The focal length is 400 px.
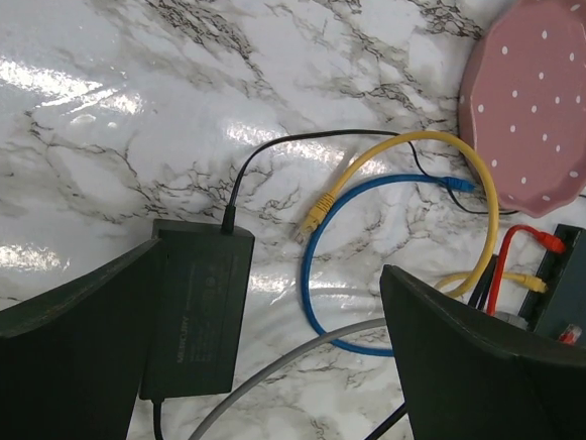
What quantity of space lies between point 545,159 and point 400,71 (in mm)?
181

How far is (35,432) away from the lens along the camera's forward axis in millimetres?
75

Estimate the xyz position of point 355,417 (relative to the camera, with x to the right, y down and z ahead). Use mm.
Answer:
(56, 176, 350)

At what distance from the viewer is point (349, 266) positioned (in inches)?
12.45

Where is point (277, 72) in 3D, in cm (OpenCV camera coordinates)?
(-1.0, -9.9, 26.4)

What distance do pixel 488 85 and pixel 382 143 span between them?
12.1 centimetres

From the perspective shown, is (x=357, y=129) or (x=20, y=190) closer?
(x=20, y=190)

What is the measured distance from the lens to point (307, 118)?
0.913ft

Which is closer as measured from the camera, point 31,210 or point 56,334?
point 56,334

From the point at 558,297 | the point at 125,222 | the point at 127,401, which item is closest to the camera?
the point at 127,401

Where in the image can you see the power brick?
(198, 310)

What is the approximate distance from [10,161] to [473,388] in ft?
0.793

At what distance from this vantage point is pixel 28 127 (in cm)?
21.2

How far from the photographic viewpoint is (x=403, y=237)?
33.4 centimetres

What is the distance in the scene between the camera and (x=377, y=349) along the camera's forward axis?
34.4 centimetres

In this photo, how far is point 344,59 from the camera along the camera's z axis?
11.11 inches

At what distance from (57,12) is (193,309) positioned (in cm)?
17.9

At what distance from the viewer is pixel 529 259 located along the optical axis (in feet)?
1.337
